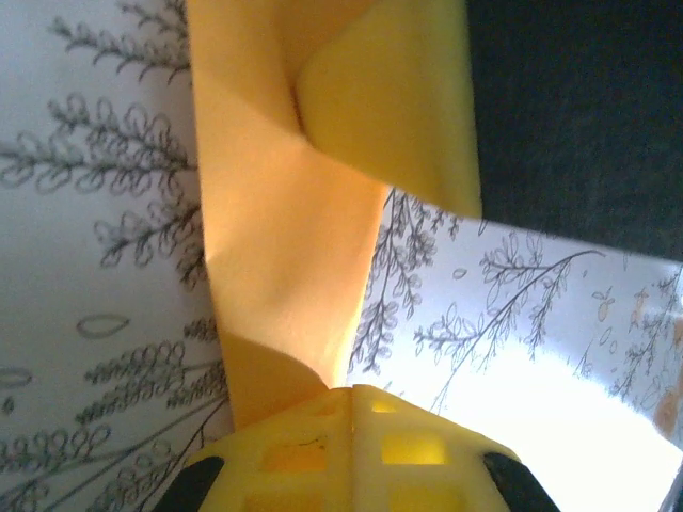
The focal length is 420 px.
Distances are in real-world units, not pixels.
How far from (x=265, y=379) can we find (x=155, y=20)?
0.065m

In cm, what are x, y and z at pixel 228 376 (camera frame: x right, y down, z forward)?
(-2.2, 2.2, 7.8)

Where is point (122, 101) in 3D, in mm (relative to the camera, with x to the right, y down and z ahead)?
(-35, -24, 64)

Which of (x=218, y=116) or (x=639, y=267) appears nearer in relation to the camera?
(x=218, y=116)

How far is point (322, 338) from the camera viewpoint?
8.9 centimetres

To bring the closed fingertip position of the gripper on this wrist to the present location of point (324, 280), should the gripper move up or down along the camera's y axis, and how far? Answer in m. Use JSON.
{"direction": "up", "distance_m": 0.029}

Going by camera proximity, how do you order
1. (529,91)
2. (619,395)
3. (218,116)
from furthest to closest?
1. (619,395)
2. (218,116)
3. (529,91)

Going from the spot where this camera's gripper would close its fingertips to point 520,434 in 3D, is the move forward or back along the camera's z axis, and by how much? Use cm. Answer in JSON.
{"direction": "forward", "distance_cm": 5.0}

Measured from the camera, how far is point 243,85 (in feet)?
0.239

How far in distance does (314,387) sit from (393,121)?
0.056 metres

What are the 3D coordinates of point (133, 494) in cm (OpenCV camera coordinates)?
(-3.6, 4.1, 7.1)

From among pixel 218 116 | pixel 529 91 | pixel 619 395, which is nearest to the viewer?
pixel 529 91

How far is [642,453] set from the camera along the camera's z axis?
0.221 meters

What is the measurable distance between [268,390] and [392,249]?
43 millimetres

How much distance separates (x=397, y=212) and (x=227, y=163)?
0.043 meters

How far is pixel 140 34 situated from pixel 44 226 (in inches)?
1.31

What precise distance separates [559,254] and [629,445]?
13.1 cm

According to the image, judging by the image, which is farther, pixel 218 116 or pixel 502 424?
pixel 502 424

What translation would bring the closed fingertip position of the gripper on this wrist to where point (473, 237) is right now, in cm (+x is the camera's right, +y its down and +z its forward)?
(3.5, -4.0, 2.5)

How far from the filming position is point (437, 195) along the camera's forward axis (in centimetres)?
6.2

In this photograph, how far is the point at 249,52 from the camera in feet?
0.238

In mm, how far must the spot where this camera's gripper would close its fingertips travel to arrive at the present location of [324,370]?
12

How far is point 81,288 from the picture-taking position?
0.208ft

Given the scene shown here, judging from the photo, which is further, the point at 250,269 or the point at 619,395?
the point at 619,395

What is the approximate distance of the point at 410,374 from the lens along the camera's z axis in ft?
0.356

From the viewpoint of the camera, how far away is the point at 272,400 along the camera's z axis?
83mm

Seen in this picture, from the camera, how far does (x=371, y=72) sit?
0.200ft
